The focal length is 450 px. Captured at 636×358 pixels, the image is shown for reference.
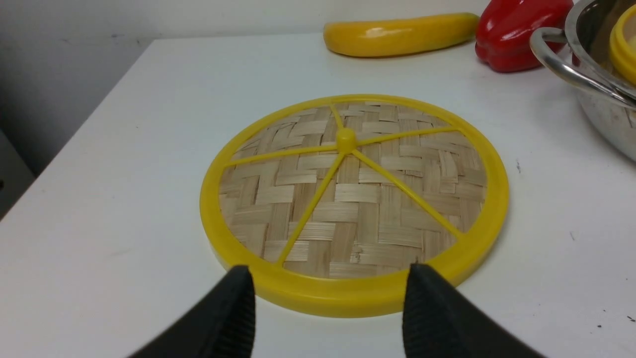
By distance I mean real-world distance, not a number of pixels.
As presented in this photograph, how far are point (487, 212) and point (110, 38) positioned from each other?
48.4cm

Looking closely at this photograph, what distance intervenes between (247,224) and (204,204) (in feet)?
0.129

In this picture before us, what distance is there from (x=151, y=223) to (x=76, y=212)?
0.061m

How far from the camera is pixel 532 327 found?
0.804 feet

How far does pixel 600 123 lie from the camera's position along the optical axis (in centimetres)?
32.8

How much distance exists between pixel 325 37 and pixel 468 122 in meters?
0.195

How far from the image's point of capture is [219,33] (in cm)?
53.8

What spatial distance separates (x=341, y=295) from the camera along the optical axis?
24.8cm

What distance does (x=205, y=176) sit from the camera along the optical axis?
331mm

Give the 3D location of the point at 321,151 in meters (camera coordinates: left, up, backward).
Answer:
(-0.001, 0.024, -0.325)

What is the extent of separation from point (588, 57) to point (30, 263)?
0.401 metres

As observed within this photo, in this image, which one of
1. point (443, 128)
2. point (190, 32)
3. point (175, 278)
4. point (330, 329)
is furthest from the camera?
point (190, 32)

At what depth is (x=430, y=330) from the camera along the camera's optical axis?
0.314ft

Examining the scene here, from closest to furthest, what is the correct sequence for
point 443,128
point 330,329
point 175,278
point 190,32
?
point 330,329 < point 175,278 < point 443,128 < point 190,32

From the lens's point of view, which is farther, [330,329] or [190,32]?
[190,32]

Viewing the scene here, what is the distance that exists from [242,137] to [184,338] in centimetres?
29.4

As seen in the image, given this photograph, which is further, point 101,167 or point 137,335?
point 101,167

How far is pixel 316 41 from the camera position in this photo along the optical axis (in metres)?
0.515

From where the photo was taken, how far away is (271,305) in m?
0.264

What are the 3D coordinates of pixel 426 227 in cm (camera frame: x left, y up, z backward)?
(-6.5, -2.6, -27.6)

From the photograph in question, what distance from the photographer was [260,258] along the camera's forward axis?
27.0 centimetres

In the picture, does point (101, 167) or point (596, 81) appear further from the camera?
point (101, 167)

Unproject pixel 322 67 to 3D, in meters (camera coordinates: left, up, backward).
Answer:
(-0.003, 0.122, -0.468)
